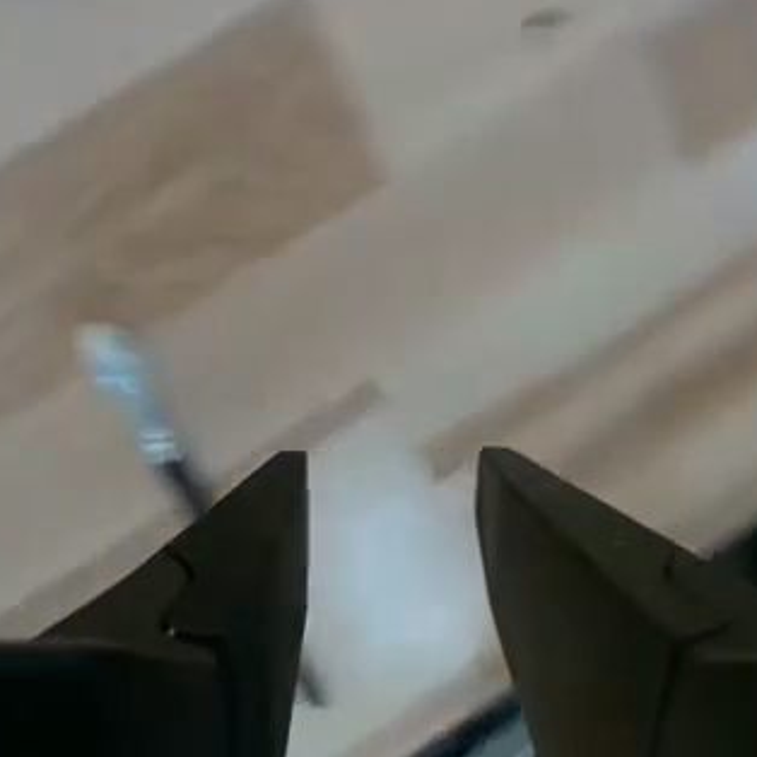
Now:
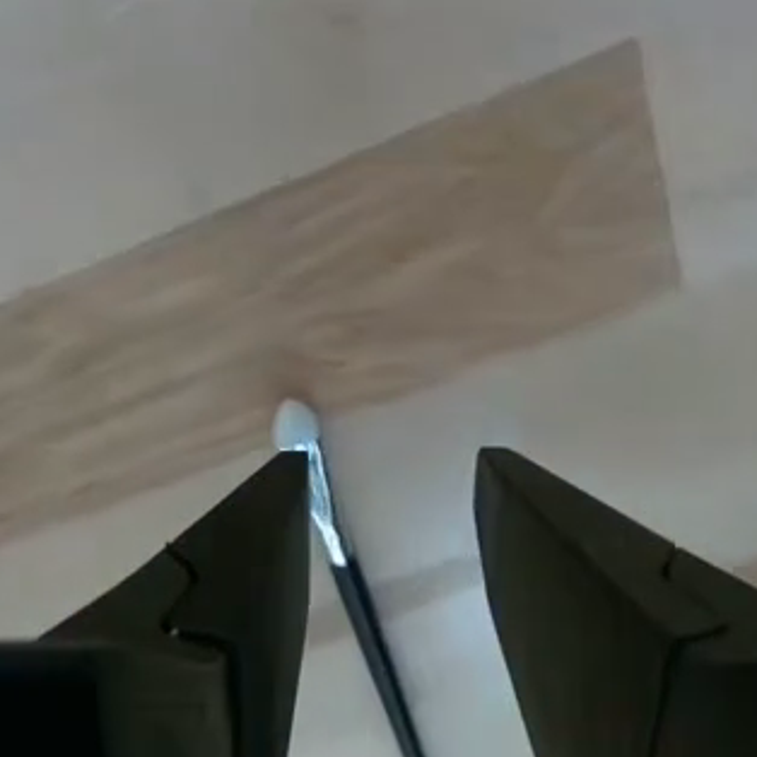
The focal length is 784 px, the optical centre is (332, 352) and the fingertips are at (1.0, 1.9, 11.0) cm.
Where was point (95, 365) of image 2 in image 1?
out of view
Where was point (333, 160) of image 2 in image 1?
[84, 112]
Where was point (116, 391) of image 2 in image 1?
out of view
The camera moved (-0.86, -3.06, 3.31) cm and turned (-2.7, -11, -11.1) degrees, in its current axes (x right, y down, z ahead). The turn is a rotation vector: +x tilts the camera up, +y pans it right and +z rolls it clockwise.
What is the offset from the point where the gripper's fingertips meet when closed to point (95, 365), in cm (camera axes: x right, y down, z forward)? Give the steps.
In image 1: out of view, so can't triangulate
Estimated depth ≈ 14.1 cm
Right of the camera = (x − centre x) × depth / focal length = (95 − 332) × 14.1 / 784 = -4.3 cm
Down from the camera = (y − centre y) × depth / focal length = (365 − 352) × 14.1 / 784 = 0.2 cm
Offset = (right, down, depth) − fingertips = (-4.3, 0.2, 14.1) − (1.0, 1.9, 11.0) = (-5.3, -1.7, 3.1) cm
If I closed now, would that point be between the fingertips? no
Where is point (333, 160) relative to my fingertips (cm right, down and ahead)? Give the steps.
In image 1: (84, 112)
Lens distortion: small
With the camera's turn undone = (84, 112) rotated by (2.7, 11, 11.1) degrees = (291, 52)
Parallax in y = 52 − 160 = -108 px
Pixels from centre = 52 − 352 = -300 px
Depth = (focal length × move down − pixels from centre × move ahead) / parallax = (784 × (-3.06) − (-300) × 3.31) / (-108) = (-2399.04 − (-993)) / (-108) = -1406.04 / (-108) = 13.0 cm
Right of the camera = (x − centre x) × depth / focal length = (333 − 332) × 13.0 / 784 = 0.0 cm
Down from the camera = (y − centre y) × depth / focal length = (160 − 352) × 13.0 / 784 = -3.2 cm
Offset = (right, down, depth) − fingertips = (0.0, -3.2, 13.0) − (1.0, 1.9, 11.0) = (-1.0, -5.1, 2.0) cm
If I closed now, would that point be between the fingertips? no
